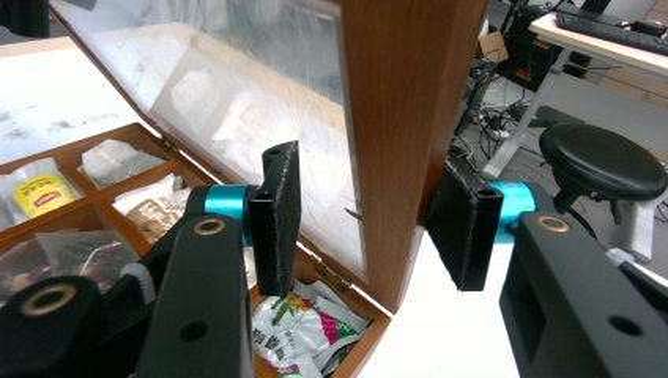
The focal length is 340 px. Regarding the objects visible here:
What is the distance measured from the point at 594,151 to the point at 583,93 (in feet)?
2.313

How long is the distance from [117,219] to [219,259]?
19.0 cm

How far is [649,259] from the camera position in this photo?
118.7 cm

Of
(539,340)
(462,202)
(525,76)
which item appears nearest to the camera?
(539,340)

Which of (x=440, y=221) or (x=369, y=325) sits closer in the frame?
(x=440, y=221)

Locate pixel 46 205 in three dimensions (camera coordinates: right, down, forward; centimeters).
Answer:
(-18.2, 1.1, 21.5)

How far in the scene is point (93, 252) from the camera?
193 mm

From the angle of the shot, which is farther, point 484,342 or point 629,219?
point 629,219

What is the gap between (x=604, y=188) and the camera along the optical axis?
2.751 feet

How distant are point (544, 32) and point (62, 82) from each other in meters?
1.211

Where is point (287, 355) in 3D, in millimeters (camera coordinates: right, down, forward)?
(-23, 82, 168)

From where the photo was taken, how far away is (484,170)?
1.430 metres

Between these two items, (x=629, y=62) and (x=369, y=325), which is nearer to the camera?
(x=369, y=325)

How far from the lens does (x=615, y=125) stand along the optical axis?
139.2cm

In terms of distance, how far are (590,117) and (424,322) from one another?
1.619 m

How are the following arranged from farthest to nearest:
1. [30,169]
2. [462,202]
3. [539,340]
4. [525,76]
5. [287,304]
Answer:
[525,76] → [30,169] → [287,304] → [462,202] → [539,340]

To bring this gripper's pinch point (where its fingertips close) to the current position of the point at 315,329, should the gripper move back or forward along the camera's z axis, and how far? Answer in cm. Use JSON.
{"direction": "forward", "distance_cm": 6.9}

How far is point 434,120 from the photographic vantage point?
0.223ft

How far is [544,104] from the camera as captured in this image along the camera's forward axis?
5.001ft

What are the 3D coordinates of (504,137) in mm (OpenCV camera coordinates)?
(864, -255, 1723)

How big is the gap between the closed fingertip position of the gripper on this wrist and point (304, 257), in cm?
10.9

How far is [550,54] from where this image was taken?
7.259 ft

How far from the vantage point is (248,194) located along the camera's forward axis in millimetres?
84

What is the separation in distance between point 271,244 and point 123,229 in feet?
0.561

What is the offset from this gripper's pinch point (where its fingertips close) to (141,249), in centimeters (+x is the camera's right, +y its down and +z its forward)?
(-12.1, 2.9, 8.5)

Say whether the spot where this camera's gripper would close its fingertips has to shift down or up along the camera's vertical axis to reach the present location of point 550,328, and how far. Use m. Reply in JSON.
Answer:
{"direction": "down", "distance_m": 0.017}

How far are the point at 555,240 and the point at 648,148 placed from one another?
69.43 inches
